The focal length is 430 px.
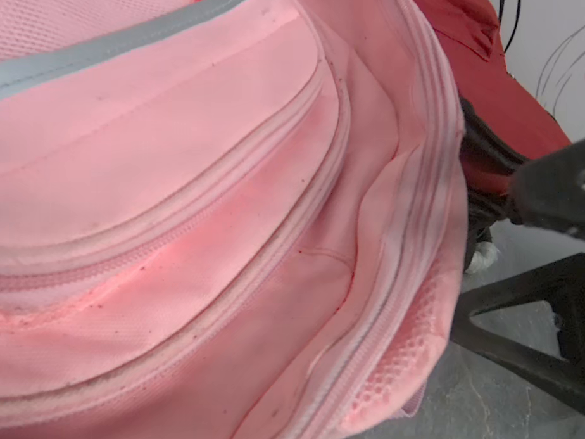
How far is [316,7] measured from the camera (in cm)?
22.9

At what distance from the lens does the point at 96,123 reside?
123 millimetres

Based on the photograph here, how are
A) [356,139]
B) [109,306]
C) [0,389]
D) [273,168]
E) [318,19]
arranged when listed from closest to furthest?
[0,389], [109,306], [273,168], [356,139], [318,19]

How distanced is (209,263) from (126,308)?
0.028 meters

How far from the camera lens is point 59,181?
0.357ft

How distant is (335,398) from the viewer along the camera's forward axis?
0.109 m

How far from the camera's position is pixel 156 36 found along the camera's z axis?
0.152m

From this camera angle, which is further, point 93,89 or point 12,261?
point 93,89

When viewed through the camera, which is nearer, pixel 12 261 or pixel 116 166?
pixel 12 261

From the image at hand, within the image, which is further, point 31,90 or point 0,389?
point 31,90

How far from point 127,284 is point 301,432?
0.197 ft

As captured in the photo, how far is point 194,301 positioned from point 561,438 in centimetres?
36.1

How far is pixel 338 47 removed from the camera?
0.220m

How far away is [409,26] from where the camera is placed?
0.196 meters

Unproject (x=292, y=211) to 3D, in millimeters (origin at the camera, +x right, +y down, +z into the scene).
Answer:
(0, -2, 153)

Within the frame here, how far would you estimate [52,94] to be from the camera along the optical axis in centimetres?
11.8

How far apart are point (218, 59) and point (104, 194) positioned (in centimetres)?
7.3

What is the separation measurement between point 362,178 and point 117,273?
0.309 ft

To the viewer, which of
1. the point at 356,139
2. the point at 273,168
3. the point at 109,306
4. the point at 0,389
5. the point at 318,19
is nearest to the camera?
the point at 0,389

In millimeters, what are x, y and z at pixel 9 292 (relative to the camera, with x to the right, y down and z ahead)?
(-65, 16, 93)

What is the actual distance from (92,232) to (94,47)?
2.36 inches

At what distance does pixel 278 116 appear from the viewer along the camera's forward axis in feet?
0.550

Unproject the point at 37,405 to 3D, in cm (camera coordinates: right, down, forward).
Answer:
(-6.1, 4.2, 9.4)
